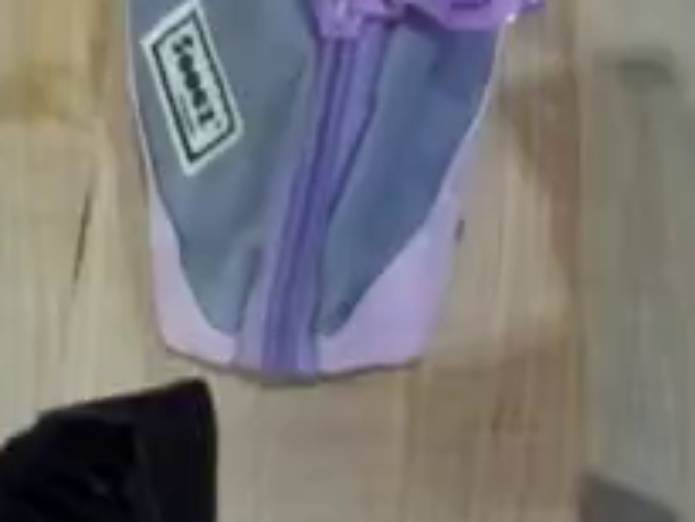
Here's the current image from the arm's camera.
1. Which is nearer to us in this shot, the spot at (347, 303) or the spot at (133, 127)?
the spot at (347, 303)
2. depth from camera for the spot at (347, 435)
around 31.9 cm
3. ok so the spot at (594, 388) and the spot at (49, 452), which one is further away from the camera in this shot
the spot at (594, 388)
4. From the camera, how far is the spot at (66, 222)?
around 33.7 cm
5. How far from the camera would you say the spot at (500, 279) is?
around 33.9 cm
